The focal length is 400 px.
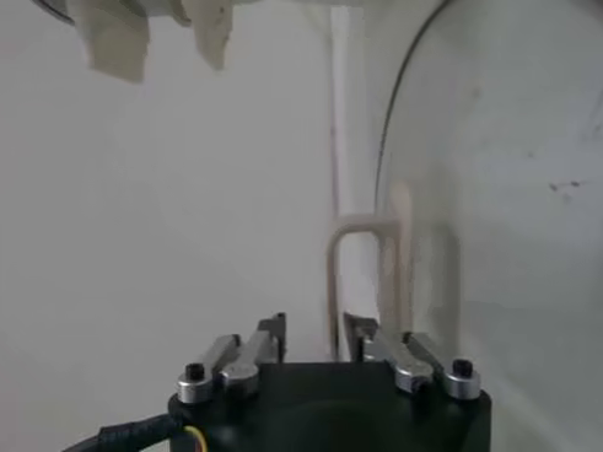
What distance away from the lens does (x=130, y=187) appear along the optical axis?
1.887 ft

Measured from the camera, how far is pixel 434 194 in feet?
0.769

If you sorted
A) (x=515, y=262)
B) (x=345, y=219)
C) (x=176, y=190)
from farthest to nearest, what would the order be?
(x=176, y=190) > (x=345, y=219) > (x=515, y=262)

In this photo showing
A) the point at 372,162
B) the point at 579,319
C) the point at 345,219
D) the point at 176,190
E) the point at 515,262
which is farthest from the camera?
the point at 176,190

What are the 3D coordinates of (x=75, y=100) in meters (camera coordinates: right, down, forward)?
(-0.313, -0.174, 0.550)

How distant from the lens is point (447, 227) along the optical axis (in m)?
0.219

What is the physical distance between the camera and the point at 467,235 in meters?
0.197

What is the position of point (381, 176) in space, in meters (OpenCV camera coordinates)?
(0.065, -0.040, 0.331)

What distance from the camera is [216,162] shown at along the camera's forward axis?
579mm

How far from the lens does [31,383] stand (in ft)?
1.997

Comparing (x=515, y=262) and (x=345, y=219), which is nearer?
(x=515, y=262)

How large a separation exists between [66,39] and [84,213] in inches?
9.27

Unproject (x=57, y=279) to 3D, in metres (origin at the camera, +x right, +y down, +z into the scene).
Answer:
(-0.362, 0.079, 0.587)

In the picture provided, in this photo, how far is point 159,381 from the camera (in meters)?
0.622

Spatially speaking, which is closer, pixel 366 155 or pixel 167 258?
pixel 366 155

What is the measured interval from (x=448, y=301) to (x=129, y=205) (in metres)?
0.491

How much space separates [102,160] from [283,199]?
0.262 metres

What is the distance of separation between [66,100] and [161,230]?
21.9 centimetres

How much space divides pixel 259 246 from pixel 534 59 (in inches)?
19.26

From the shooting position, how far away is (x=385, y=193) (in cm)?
32.0

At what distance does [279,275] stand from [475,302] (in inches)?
17.09

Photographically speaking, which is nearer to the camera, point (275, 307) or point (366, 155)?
point (366, 155)

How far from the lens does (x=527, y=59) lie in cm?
14.5
